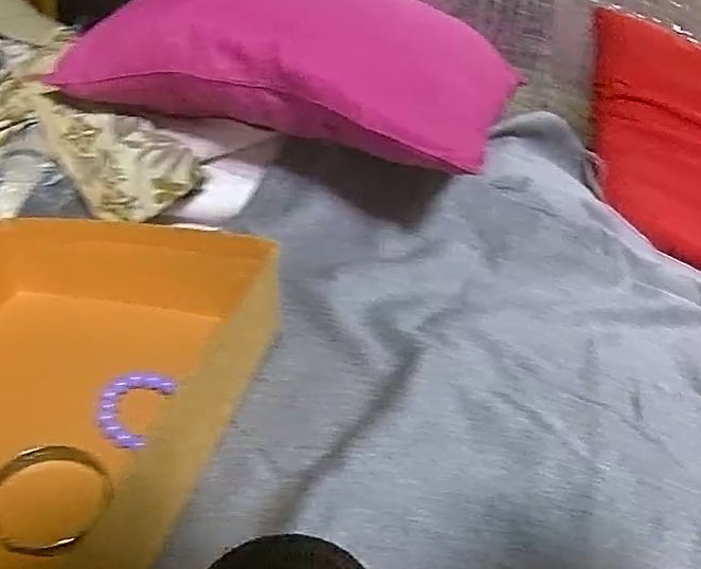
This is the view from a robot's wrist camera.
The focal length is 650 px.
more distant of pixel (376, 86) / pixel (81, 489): pixel (376, 86)
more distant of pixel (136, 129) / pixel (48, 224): pixel (136, 129)
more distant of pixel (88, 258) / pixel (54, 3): pixel (54, 3)
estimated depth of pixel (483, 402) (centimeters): 37.2
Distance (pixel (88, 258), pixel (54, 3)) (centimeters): 71.9
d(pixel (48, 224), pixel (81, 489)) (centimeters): 20.4
